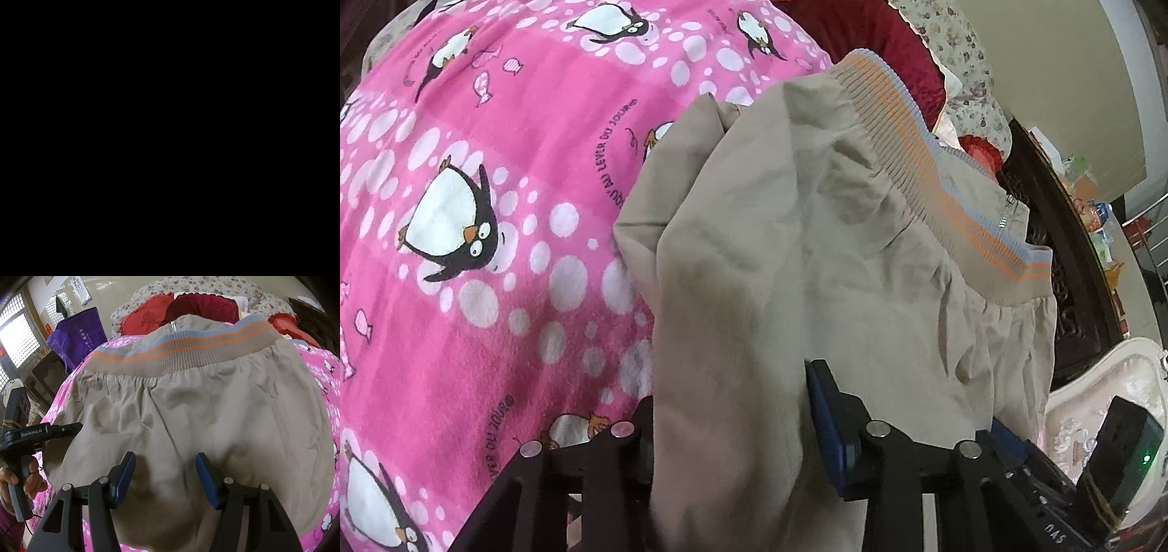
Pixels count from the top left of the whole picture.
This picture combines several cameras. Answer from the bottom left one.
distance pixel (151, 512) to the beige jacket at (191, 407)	10.9cm
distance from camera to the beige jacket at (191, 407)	13.4cm
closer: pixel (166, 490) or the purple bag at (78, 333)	Pixel (166, 490)
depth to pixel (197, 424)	12.6cm
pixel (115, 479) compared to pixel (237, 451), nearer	Pixel (115, 479)
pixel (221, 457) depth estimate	10.6cm
